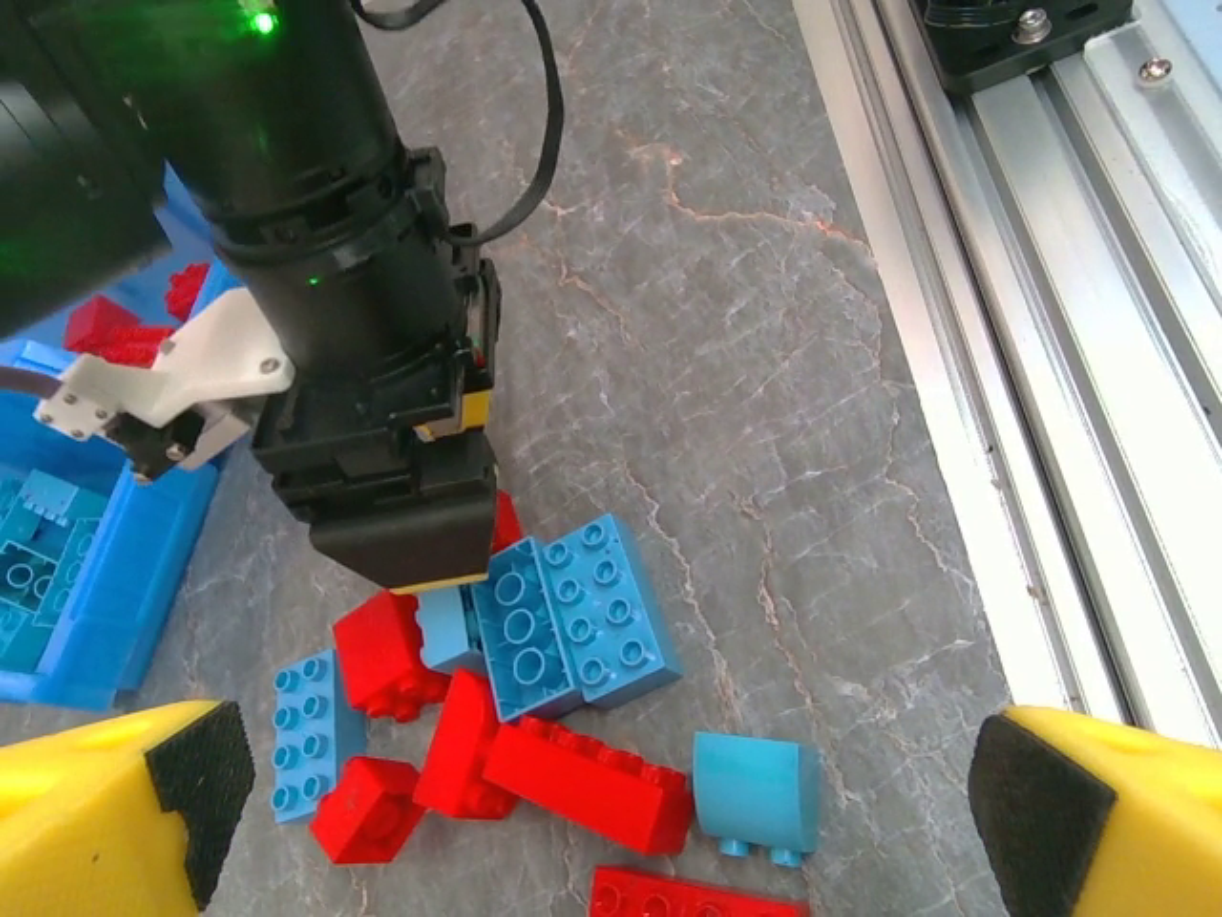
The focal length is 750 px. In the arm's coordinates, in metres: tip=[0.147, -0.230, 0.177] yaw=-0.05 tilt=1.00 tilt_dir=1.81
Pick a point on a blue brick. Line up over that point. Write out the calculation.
Blue brick: at (319, 730)
Where the gripper would land: (847, 806)
Offset right in the image ≈ -0.203 m
Offset up in the image ≈ 0.033 m
Image right, in the arm's axes = (cos(yaw), sin(yaw)) = (cos(-0.05), sin(-0.05)) = (0.999, -0.050)
Image up, in the arm's axes = (-sin(yaw), cos(yaw)) = (0.050, 0.999)
Move = offset right × image right + offset up × image up = -0.203 × (0.999, -0.050) + 0.033 × (0.050, 0.999) = (-0.201, 0.043) m
Goal = tip + move = (0.147, -0.230) + (-0.201, 0.043) = (-0.054, -0.187) m
Distance to move = √((-0.201)² + 0.043²) = 0.206 m
Lined up to begin with (within 0.02 m)? 0.206 ≥ 0.02, so no
